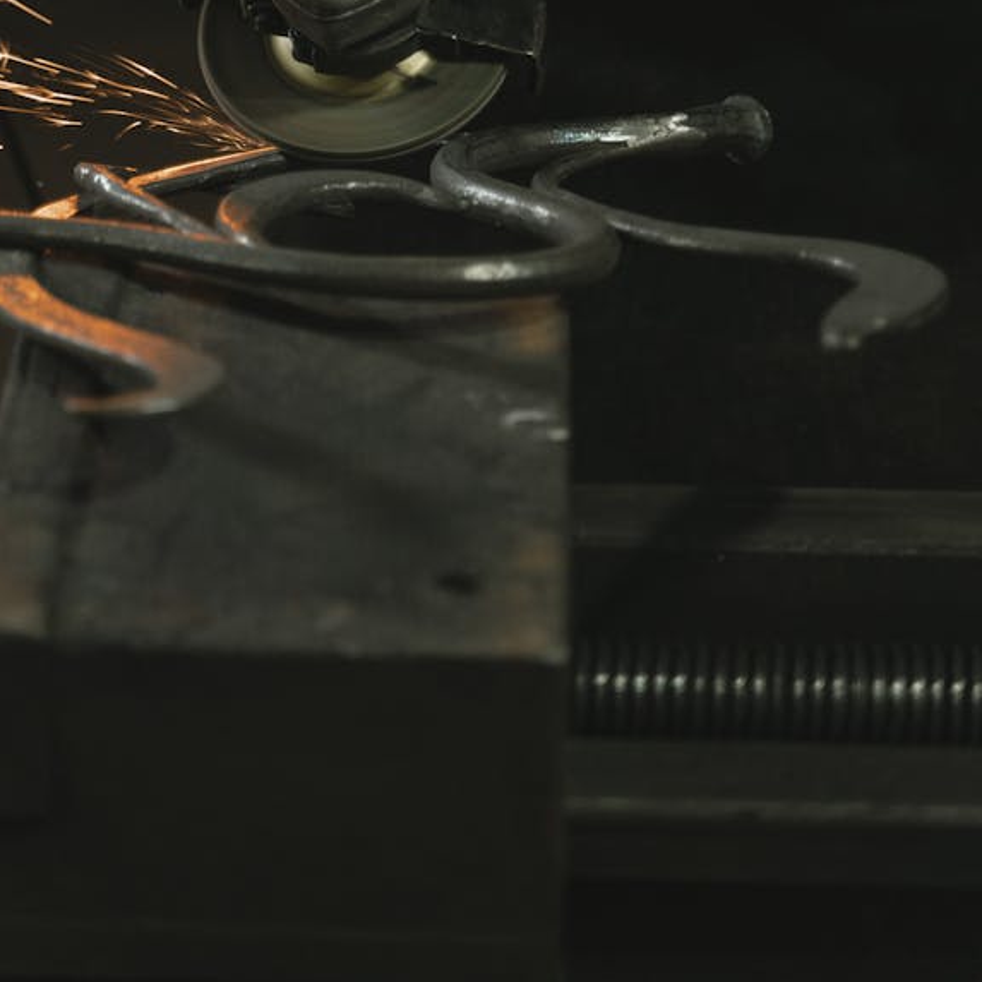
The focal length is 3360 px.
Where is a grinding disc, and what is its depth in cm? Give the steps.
Pixel: (335, 100)
Endpoints: (204, 69), (473, 115)
Size in pixels = sqrt((473 - 204)**2 + (115 - 69)**2) = 273 px
True size ~ 11.3 cm
Distance = focal length * true size / size in pixels = 3360 * 11.3 / 273 = 139.1 cm
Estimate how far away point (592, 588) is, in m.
1.118
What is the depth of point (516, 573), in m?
0.956
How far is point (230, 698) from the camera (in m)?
0.940
